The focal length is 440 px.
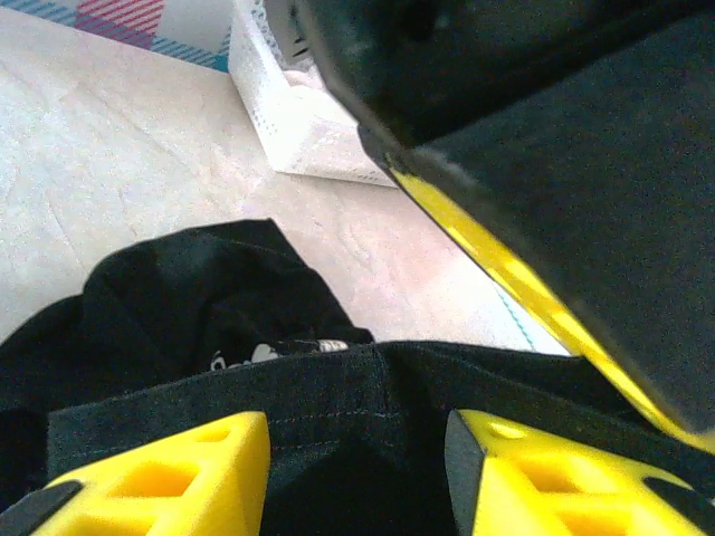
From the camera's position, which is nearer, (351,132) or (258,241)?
(258,241)

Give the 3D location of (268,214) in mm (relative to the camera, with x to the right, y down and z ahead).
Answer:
(-88, -57, 462)

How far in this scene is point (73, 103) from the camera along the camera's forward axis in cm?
39.8

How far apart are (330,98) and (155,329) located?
359mm

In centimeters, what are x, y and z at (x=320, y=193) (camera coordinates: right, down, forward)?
(-3.9, -9.3, 53.7)

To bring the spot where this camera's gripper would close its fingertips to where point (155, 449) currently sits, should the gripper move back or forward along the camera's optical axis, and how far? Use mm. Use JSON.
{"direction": "back", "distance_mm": 19}

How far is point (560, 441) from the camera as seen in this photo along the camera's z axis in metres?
0.074

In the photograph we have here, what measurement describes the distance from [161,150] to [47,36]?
0.161 meters

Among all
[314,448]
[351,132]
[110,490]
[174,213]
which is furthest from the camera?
[351,132]

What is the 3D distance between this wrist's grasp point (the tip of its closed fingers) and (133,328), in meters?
0.228

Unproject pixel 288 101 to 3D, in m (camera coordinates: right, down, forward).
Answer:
(-0.062, -0.163, 0.424)

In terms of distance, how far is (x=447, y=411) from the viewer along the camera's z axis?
91 mm

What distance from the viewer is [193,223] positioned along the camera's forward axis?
397mm

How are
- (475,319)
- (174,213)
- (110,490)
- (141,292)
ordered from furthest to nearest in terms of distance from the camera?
(475,319) → (174,213) → (141,292) → (110,490)

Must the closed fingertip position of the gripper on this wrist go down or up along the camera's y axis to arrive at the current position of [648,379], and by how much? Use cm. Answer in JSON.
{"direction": "up", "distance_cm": 2.5}

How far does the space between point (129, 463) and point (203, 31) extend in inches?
25.15

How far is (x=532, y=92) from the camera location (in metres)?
0.033

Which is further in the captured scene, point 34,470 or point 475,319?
point 475,319

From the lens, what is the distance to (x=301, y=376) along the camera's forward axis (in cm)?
9.9

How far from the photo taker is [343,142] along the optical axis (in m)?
0.489

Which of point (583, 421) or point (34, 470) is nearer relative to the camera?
point (583, 421)

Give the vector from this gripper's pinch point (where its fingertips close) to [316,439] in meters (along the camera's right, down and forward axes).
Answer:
(-0.010, 0.003, 0.006)

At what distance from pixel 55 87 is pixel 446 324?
468 mm

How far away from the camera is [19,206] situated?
314 millimetres

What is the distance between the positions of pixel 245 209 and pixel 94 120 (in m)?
0.157

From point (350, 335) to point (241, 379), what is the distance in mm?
293

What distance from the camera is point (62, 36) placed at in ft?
1.444
